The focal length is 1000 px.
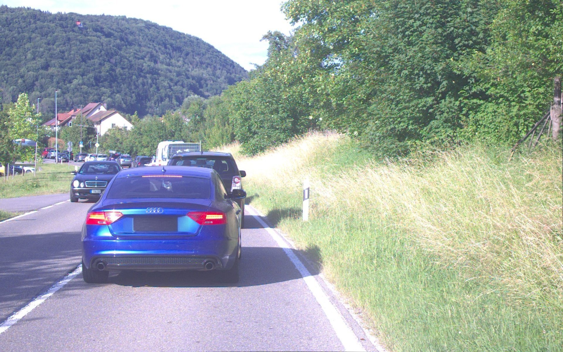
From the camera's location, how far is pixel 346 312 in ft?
32.7

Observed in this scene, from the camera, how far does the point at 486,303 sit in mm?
9243

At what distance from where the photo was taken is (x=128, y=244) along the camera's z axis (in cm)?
1079

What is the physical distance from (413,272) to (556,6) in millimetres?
8328

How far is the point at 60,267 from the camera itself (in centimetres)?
1368

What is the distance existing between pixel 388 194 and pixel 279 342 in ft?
41.5

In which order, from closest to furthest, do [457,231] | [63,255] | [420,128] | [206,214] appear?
[206,214], [457,231], [63,255], [420,128]

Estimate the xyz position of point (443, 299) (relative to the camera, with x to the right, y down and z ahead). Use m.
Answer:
(1.50, 1.15, 9.19)

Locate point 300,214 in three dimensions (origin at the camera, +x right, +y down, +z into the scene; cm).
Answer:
(48, 95, 2297)

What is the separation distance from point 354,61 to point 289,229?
11.8 metres

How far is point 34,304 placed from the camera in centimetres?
1037

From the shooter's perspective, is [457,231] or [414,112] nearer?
[457,231]

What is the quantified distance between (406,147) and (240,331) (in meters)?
21.3

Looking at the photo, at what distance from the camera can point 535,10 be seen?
17132mm

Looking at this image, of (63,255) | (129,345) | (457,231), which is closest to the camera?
(129,345)

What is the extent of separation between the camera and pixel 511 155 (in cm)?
2224

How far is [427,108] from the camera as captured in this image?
28687 mm

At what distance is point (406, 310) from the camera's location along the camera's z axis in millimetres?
9173

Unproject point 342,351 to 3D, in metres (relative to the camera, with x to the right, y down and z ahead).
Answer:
(0.50, 1.41, 7.95)

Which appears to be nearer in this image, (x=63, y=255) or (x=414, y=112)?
(x=63, y=255)

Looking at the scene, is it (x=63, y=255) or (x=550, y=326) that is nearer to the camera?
(x=550, y=326)

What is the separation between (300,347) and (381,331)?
0.98m

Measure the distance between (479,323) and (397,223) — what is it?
34.0 feet
